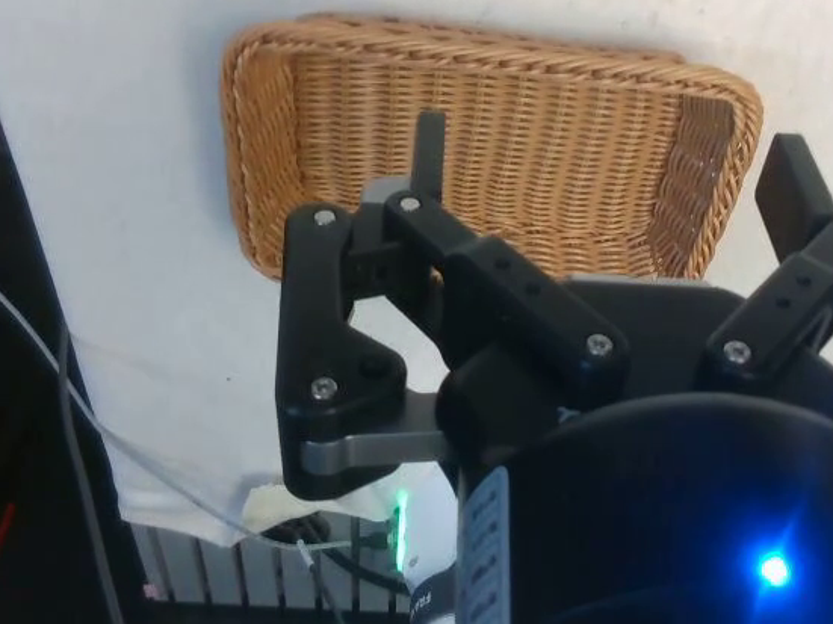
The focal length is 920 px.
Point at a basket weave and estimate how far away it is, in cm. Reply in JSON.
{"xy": [600, 159], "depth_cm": 58.8}
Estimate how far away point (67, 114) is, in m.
0.587
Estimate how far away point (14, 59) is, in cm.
56.2
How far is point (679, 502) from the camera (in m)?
0.106
